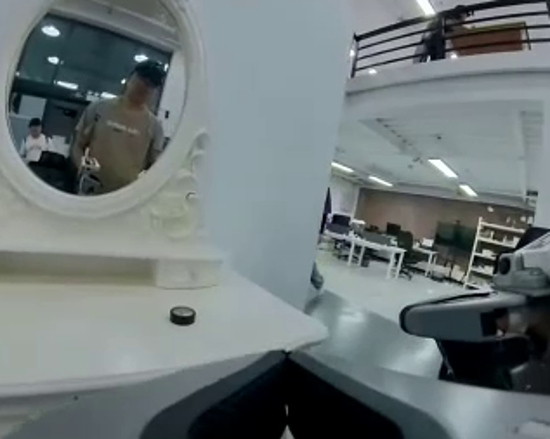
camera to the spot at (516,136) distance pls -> About 2566 millimeters
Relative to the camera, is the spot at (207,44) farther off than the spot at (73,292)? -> Yes
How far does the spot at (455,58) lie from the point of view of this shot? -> About 2167 millimeters
